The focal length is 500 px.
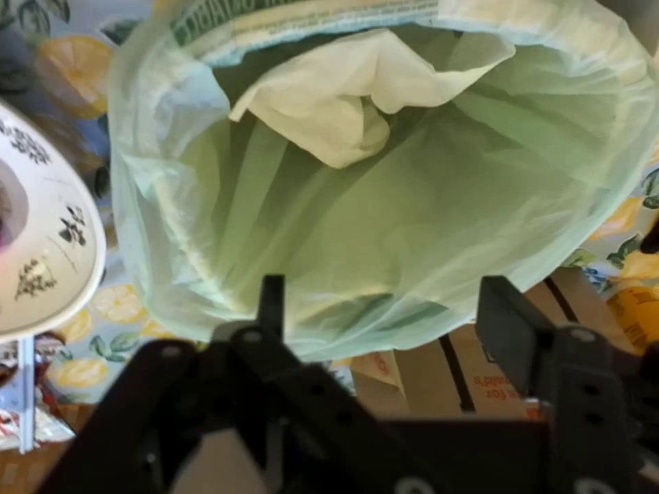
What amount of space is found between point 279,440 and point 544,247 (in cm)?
26.7

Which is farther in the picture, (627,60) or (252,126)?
(252,126)

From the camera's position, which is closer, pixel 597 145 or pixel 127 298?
pixel 597 145

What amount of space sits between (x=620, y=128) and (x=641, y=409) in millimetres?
221

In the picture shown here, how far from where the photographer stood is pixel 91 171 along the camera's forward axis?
19.31 inches

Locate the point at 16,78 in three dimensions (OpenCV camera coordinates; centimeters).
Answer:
(-27.6, -14.9, 42.5)

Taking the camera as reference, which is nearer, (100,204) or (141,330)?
(100,204)

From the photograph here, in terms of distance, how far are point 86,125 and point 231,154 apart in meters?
0.21

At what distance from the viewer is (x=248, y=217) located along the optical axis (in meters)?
0.33

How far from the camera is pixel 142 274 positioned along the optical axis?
0.30 m

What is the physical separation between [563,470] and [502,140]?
30.7 centimetres

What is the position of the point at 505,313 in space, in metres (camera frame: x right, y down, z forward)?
(0.052, 0.020, 0.153)

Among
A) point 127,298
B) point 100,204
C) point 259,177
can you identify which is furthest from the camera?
point 127,298

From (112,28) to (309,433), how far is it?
1.409ft

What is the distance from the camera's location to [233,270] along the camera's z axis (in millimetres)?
316

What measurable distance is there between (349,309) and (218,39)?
188 mm

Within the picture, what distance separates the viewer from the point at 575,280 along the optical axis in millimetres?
675

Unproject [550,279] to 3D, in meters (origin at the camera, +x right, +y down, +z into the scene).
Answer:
(0.283, 0.042, 0.671)

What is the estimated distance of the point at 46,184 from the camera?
1.574 ft

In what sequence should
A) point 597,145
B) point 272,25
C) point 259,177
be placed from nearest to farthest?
point 272,25
point 597,145
point 259,177

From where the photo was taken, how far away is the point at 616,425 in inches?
3.50

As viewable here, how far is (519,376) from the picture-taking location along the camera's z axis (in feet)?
0.47

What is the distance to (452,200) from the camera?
0.36m
